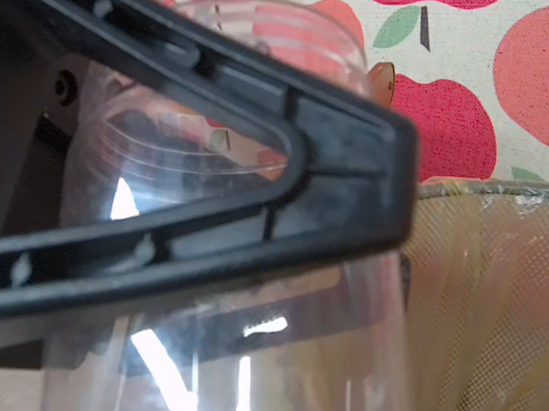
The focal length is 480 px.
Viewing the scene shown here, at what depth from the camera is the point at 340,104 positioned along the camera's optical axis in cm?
6.4

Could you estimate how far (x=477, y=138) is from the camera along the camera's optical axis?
22.58 inches

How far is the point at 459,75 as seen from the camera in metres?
0.562

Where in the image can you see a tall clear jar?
(216, 405)

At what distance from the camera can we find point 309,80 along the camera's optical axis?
0.212 feet

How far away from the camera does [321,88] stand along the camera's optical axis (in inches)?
2.53

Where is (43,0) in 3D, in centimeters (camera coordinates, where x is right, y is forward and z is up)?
(-3.1, 6.0, 2.6)

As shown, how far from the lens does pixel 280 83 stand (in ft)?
0.213

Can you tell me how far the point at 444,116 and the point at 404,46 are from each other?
91 mm

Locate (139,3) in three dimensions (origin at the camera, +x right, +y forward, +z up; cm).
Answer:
(-1.8, 5.9, 2.4)

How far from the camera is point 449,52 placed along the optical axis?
559 mm

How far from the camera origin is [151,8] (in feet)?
0.196
